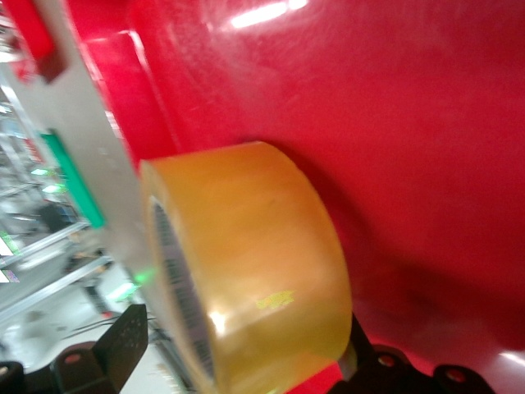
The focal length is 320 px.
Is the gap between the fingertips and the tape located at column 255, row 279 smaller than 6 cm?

no

